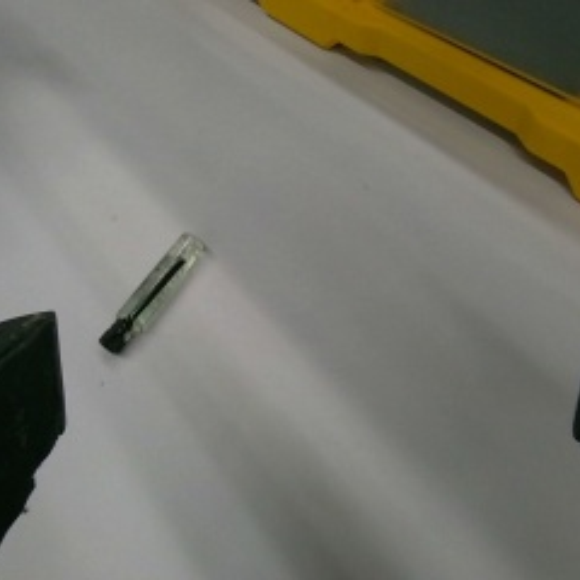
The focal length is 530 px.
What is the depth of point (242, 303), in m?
0.19
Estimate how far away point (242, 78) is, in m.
0.27
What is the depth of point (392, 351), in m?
0.17
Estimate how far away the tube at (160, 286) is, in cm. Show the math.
Physical size ≈ 5.4 cm
Edges: (110, 352), (196, 239)
Apparent size = √((196 - 110)² + (352 - 239)²) = 142 px
Distance from the camera = focal length · physical size / apparent size = 530 · 5.4 / 142 = 20.2 cm
